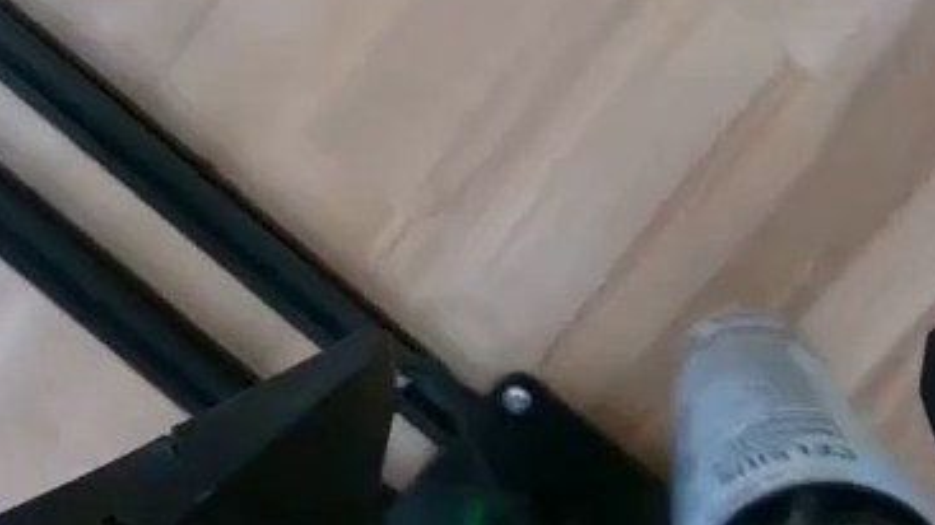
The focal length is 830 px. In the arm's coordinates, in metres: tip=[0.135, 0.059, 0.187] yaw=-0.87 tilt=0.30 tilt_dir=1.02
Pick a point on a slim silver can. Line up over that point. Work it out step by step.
Slim silver can: pixel (806, 523)
Going straight down, the gripper lands at: (673, 243)
Gap right in the image: about 0.025 m
Gap up in the image: about -0.041 m
Image right, in the arm's axes = (cos(yaw), sin(yaw)) = (cos(-0.87), sin(-0.87)) = (0.645, -0.764)
Image up, in the arm's axes = (-sin(yaw), cos(yaw)) = (0.764, 0.645)
Move = gap right * image right + gap up * image up = 0.025 * (0.645, -0.764) + (-0.041) * (0.764, 0.645) = (-0.015, -0.046) m
New position = tip + move = (0.135, 0.059) + (-0.015, -0.046) = (0.120, 0.013) m
Length of the move = sqrt((-0.015)^2 + (-0.046)^2) = 0.048 m
Already lined up (within 0.02 m)? 0.048 >= 0.02, so no
